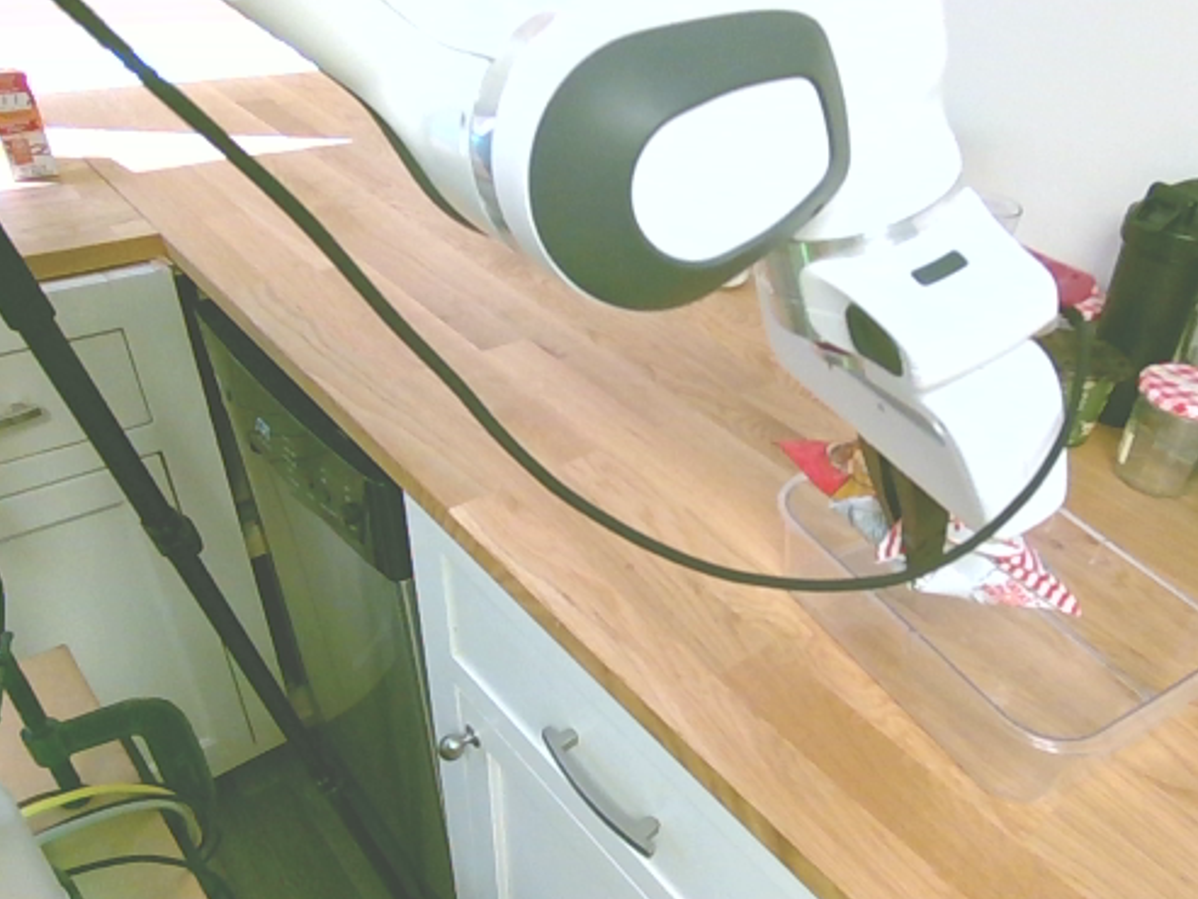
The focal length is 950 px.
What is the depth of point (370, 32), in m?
0.327
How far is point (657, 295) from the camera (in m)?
0.304
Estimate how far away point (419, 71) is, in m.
0.337
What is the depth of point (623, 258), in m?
0.286
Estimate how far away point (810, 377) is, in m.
0.484
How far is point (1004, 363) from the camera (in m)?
0.344
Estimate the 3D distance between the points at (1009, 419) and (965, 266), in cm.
5.8
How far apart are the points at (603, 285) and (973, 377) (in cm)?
13.7
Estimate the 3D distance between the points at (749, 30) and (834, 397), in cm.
21.6
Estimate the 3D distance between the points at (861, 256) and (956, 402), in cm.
6.5
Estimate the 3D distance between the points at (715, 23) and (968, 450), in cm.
16.8
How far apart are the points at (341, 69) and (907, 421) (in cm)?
25.1
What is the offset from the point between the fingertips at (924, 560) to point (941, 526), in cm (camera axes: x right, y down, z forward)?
0.3, -1.9, -2.8
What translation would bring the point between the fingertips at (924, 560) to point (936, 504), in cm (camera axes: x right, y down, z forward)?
-0.3, -3.0, -4.3
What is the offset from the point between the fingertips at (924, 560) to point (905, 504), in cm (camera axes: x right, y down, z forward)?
-2.0, -3.0, -4.7
